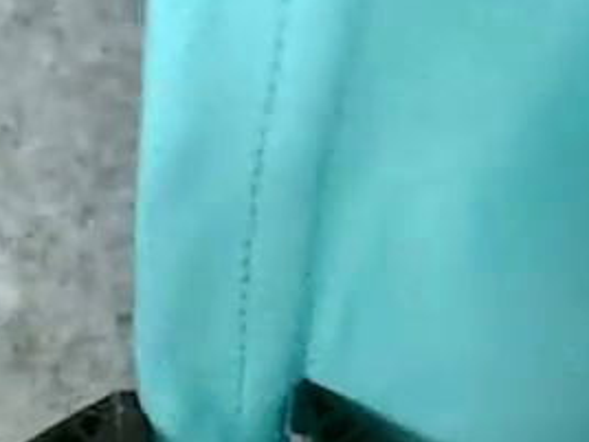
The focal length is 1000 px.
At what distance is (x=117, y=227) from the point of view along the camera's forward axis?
12.1 centimetres

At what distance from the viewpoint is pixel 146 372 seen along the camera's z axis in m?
0.121

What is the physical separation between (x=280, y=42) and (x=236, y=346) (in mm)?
37

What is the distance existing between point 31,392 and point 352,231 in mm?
47

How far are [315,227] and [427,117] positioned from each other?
0.018 meters

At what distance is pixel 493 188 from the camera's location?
0.405ft

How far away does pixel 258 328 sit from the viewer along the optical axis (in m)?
0.122

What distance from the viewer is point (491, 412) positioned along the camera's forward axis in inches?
5.24

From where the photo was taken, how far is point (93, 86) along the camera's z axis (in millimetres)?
114

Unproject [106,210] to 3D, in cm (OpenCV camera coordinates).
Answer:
(-2.3, -0.1, 12.0)

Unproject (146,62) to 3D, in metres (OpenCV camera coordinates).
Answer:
(-0.016, -0.017, 0.110)

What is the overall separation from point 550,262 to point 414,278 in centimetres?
1.7

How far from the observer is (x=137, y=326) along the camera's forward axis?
0.390ft

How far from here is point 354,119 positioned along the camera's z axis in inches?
4.59

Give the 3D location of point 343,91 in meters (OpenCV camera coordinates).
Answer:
(0.005, -0.015, 0.115)

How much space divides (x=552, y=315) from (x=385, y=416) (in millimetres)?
25

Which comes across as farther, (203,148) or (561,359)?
(561,359)

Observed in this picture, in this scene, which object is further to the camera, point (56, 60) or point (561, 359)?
point (561, 359)

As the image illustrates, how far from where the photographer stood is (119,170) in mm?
118

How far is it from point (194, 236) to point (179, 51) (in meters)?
0.021
